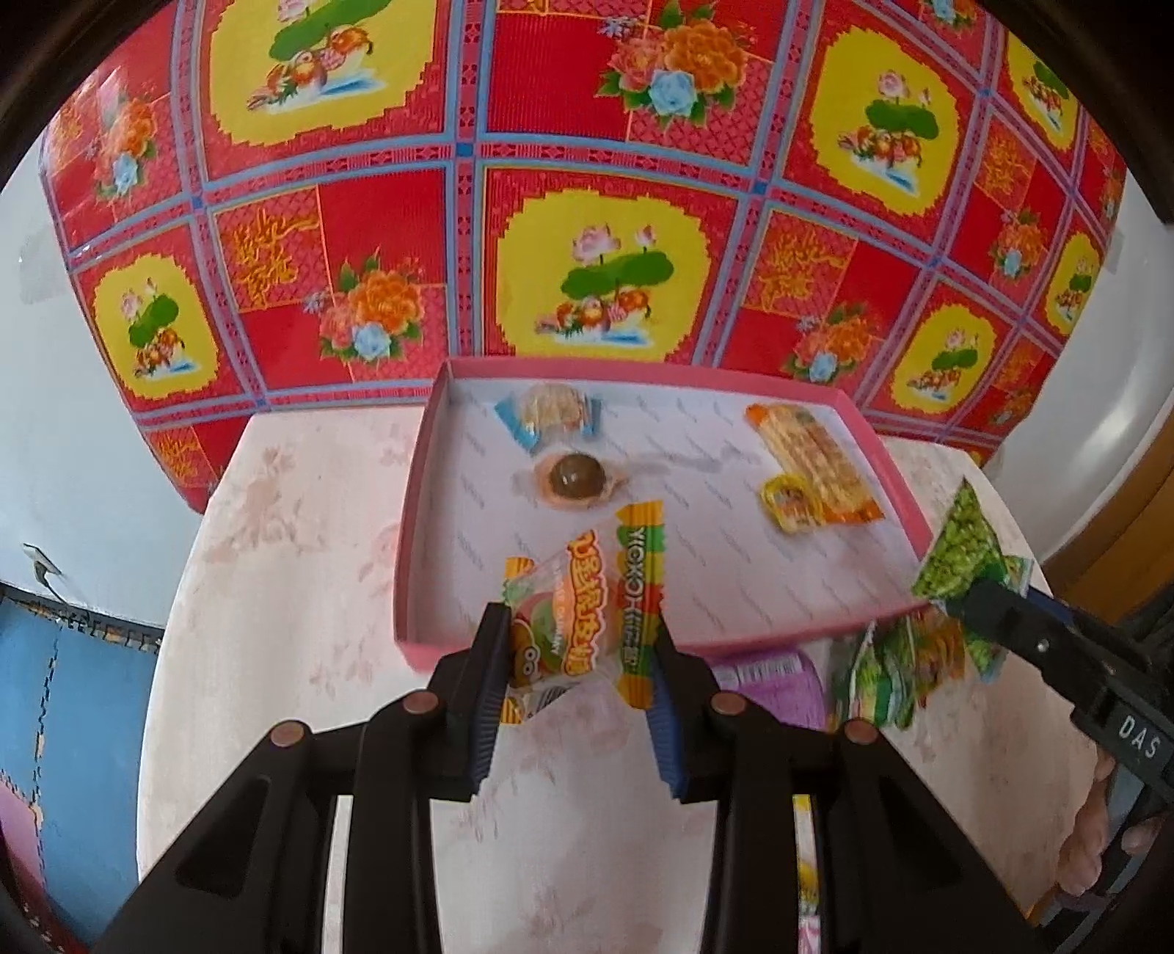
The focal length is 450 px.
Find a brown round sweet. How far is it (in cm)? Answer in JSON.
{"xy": [577, 475], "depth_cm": 22.3}
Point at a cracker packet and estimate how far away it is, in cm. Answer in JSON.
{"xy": [585, 607], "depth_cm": 9.7}
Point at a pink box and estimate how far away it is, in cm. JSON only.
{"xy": [743, 584], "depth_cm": 20.8}
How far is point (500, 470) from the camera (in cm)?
23.5
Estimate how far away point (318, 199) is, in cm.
15.8
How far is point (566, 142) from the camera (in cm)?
15.8
